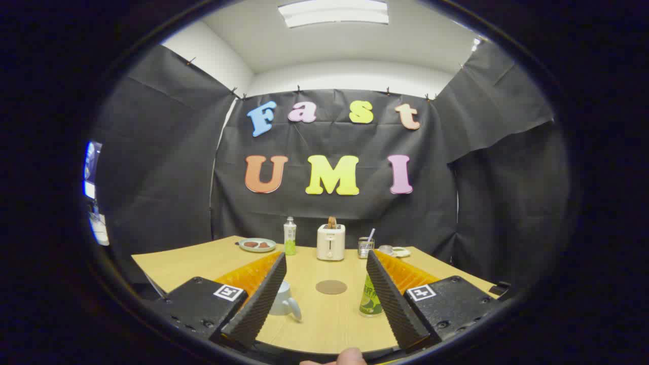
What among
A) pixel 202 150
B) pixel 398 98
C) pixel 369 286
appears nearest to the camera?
pixel 369 286

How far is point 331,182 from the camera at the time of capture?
1.039 m

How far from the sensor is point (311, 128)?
1118mm

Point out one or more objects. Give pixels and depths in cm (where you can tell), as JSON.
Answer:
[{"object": "white cup", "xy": [284, 300]}, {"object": "wooden table", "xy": [192, 263]}, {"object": "green juice bottle", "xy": [370, 301], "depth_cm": 23.7}, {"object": "plate", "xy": [257, 245], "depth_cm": 75.6}, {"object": "toaster", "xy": [331, 242], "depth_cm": 67.4}, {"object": "round brown coaster", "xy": [331, 287], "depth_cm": 40.6}]

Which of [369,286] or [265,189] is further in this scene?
[265,189]

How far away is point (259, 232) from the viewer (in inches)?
38.36

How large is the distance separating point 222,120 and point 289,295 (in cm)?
149.5

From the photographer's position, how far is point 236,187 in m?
1.035

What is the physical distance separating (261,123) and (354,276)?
1310 mm

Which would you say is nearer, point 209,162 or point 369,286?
point 369,286

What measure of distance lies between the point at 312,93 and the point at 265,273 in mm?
1476

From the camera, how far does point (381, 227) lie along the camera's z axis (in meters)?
0.954

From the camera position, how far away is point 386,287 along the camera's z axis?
0.267 feet

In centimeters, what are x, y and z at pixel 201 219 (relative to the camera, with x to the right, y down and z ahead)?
(-93.7, 28.1, 89.1)

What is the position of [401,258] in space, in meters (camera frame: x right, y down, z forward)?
(0.336, 0.391, 0.635)

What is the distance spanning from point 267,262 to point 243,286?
4.1 centimetres

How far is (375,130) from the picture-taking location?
109.0cm

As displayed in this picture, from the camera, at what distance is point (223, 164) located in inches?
41.74
